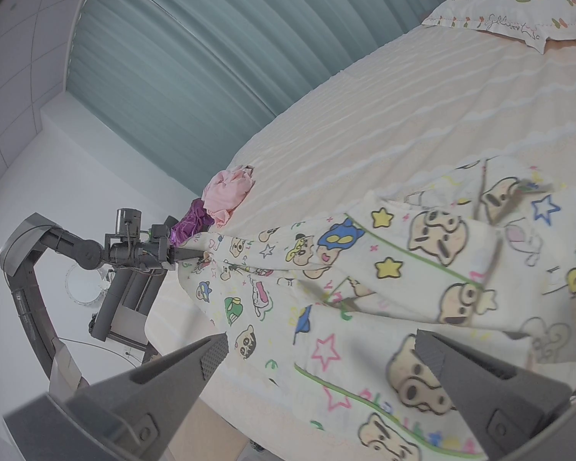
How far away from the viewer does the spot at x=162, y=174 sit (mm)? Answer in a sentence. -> Measured from the camera, the spot at x=162, y=174 is 2340mm away.
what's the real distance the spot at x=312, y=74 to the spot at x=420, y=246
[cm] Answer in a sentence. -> The real-world distance between the spot at x=312, y=74 and the spot at x=420, y=246 is approximately 159.3cm.
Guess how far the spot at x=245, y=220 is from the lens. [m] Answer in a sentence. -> The z-distance from the camera to the spot at x=245, y=220 is 0.502m.
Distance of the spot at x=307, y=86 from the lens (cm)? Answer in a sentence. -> The spot at x=307, y=86 has a depth from the camera of 130.1cm.
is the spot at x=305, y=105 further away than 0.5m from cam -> Yes.
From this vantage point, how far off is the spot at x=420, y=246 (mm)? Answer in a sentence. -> The spot at x=420, y=246 is at a depth of 117mm.
